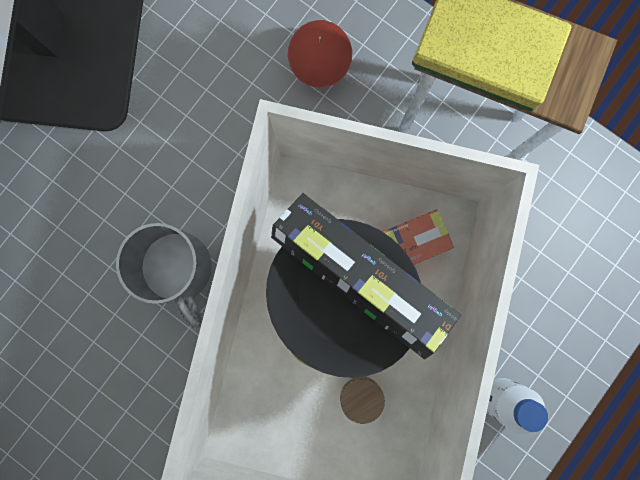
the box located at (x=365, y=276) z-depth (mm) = 535
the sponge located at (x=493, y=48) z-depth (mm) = 474
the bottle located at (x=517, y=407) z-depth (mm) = 588
